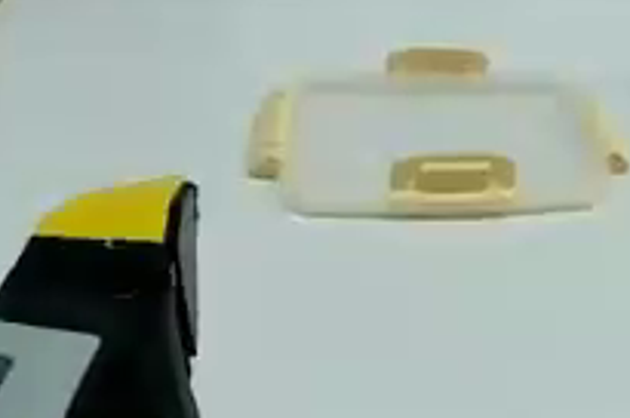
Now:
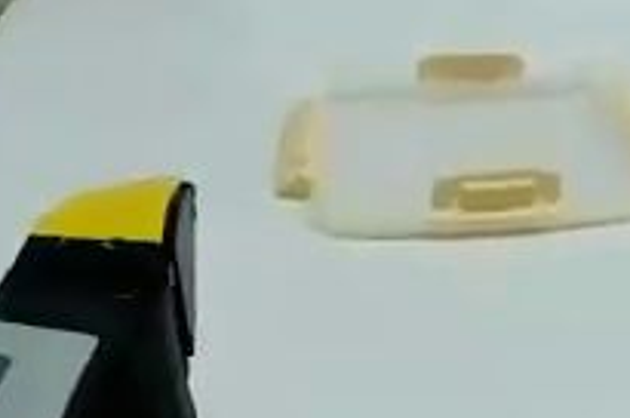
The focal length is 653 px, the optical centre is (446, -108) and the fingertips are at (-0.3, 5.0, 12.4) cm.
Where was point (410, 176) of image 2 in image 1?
[375, 163]
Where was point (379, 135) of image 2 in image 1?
[347, 123]
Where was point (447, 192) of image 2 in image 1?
[405, 173]
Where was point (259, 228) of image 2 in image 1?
[235, 210]
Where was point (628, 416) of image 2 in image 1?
[612, 405]
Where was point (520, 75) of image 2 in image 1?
[484, 70]
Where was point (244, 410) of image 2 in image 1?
[231, 390]
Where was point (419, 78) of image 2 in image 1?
[388, 70]
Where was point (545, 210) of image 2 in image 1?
[500, 194]
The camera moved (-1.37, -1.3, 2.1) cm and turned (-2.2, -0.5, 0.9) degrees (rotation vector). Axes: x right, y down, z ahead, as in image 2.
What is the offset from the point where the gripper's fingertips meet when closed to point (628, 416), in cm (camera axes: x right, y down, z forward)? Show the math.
Same point in image 1: (612, 405)
Lens distortion: too large to triangulate
Depth by eye ~ 18.5 cm
Right of the camera ~ 7.1 cm
Down from the camera ~ 20.4 cm
From the fingertips = (right, down, depth) - fingertips = (7.1, 20.4, 18.5) - (-0.3, 5.0, 12.4) = (7.4, 15.4, 6.1) cm
Between the fingers? no
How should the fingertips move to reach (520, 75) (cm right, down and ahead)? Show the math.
Same point in image 1: (484, 70)
Lens distortion: small
With the camera's turn undone = (484, 70) rotated by (2.2, 0.5, -0.9) degrees = (492, 43)
Shift in y = 43 - 75 = -32 px
Pixels from centre = 43 - (-108) = 151 px
Depth = (focal length * move down - pixels from centre * move ahead) / shift = (653 * (-1.3) - 151 * 2.1) / (-32) = (-848.9 - 317.1) / (-32) = -1166 / (-32) = 36.4 cm
Right of the camera ~ 4.3 cm
Down from the camera ~ 10.5 cm
From the fingertips = (right, down, depth) - fingertips = (4.3, 10.5, 36.4) - (-0.3, 5.0, 12.4) = (4.6, 5.5, 24.0) cm
Between the fingers? no
